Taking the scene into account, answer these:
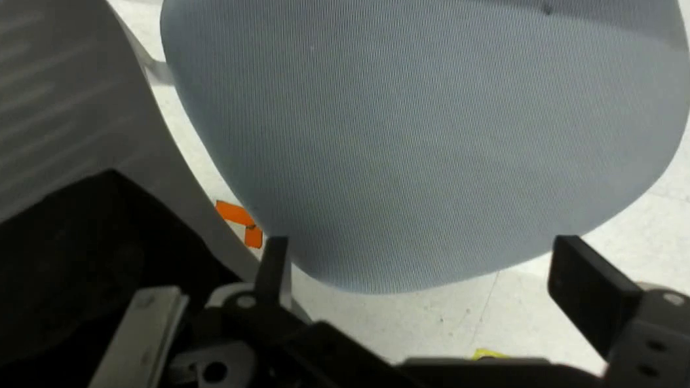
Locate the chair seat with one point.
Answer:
[430, 112]

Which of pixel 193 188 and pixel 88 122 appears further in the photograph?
pixel 193 188

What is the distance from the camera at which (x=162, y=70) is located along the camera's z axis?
1.957 feet

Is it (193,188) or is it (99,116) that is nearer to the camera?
(99,116)

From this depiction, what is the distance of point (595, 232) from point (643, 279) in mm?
157

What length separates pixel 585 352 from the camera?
45.57 inches

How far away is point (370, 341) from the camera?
128.0 centimetres

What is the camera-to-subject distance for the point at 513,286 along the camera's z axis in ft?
3.724

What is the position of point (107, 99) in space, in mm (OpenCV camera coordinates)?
(-222, -88, 450)

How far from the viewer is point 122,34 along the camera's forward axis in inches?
18.77

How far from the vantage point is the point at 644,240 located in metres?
1.031

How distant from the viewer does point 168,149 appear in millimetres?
525

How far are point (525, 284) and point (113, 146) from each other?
37.85 inches

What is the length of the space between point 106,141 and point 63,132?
0.130ft

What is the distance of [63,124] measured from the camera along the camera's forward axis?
423 millimetres

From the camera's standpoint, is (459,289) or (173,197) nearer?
(173,197)

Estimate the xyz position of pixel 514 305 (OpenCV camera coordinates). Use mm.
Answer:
(405, 269, 1153)

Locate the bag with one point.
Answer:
(50, 275)

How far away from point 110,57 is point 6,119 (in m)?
0.108
